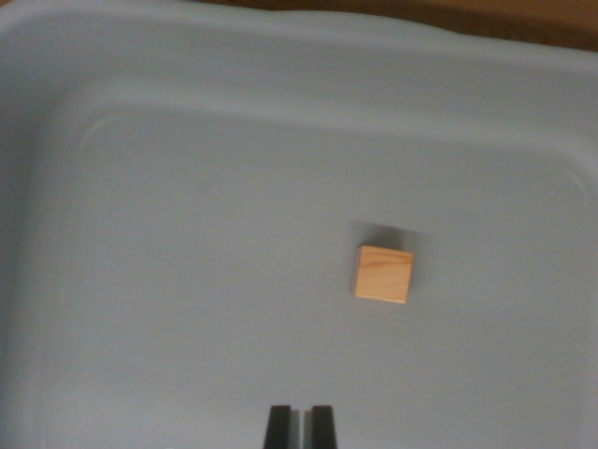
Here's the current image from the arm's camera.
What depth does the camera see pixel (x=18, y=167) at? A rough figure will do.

Approximately 20 in.

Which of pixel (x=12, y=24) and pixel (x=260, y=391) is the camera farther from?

Pixel (x=260, y=391) is the farther one.

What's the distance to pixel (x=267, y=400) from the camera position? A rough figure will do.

The depth is 20 in.

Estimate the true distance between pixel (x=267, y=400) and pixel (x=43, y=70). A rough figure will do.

I'd say 13 in.

